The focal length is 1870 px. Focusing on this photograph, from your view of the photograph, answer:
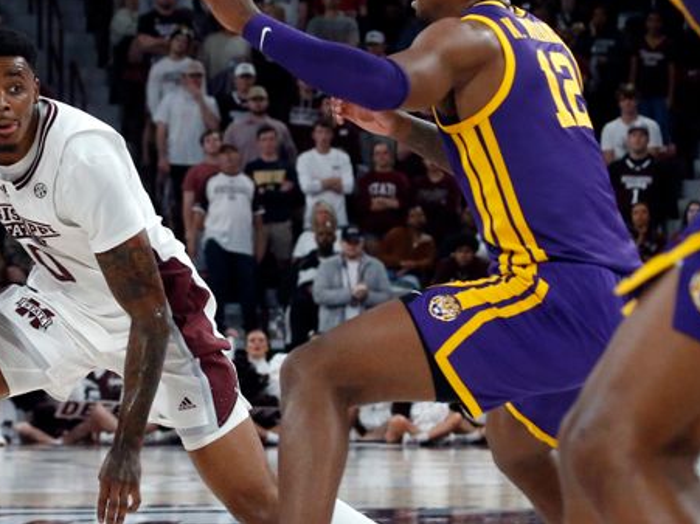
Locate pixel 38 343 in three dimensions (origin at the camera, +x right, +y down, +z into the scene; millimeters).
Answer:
(-935, 244, 5576)

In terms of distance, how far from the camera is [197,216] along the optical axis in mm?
17400

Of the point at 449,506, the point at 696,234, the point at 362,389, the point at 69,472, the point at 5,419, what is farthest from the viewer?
the point at 5,419

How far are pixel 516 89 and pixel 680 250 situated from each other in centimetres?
184

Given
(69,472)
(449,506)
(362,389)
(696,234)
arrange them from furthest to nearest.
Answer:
(69,472) → (449,506) → (362,389) → (696,234)

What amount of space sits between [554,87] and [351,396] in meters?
1.00

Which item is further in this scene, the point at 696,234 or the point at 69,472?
the point at 69,472

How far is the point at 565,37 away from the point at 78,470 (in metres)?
9.02

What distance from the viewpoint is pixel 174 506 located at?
33.9 feet

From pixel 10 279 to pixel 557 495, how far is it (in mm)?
11947

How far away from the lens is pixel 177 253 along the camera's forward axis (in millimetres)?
5744

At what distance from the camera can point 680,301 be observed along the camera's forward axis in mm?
3057

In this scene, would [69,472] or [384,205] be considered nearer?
[69,472]

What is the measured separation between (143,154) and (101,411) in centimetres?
372

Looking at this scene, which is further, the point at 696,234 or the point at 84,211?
the point at 84,211

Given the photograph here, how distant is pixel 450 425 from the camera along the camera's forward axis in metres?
17.0

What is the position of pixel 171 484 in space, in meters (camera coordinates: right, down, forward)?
(-1.15, 1.43, 11.98)

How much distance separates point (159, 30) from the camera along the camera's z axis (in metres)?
19.7

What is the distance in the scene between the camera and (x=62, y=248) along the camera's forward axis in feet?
18.5

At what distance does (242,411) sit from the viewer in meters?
5.64

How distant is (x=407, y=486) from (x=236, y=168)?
6028 mm

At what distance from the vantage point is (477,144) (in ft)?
16.3

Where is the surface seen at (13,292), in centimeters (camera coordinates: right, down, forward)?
(-103, 9, 568)
